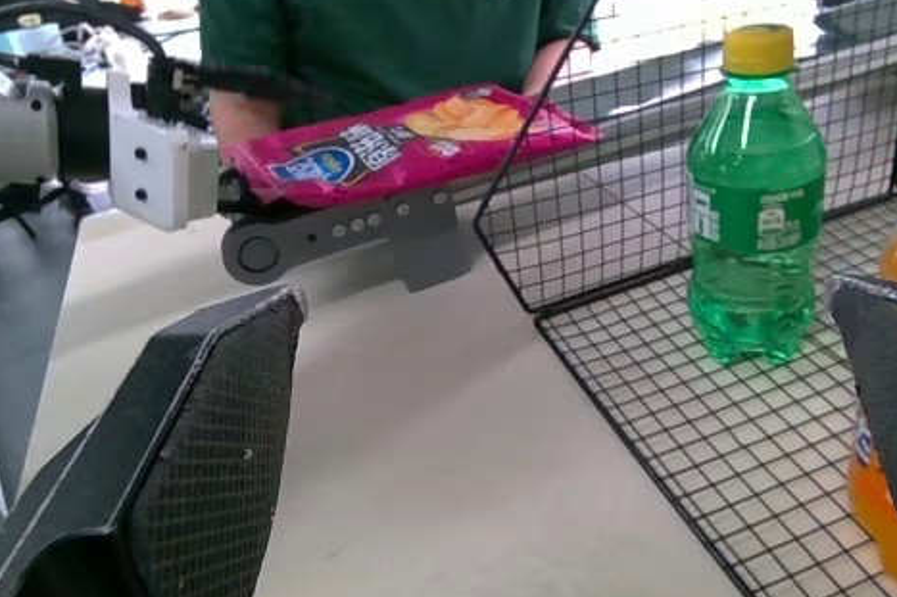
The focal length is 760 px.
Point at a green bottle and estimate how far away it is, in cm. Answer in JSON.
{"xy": [759, 150], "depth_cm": 32.0}
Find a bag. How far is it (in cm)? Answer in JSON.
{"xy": [435, 141], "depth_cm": 49.6}
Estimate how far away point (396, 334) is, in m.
0.467
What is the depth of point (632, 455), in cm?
34.1
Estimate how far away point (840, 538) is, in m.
0.285
